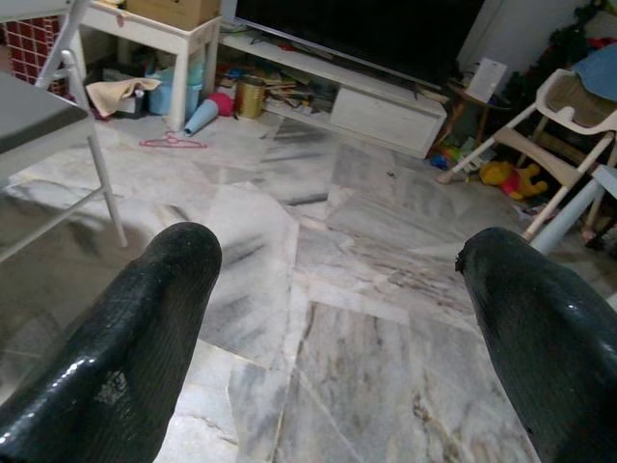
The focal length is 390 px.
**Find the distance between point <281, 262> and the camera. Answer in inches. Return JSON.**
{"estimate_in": 48.5}

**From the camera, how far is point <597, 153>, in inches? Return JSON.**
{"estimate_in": 63.3}

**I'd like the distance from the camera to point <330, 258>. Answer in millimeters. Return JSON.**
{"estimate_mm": 1312}

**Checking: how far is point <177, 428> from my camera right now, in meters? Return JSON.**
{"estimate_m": 0.788}

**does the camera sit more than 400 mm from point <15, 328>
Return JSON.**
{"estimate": true}

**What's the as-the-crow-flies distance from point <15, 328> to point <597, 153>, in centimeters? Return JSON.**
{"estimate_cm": 205.9}

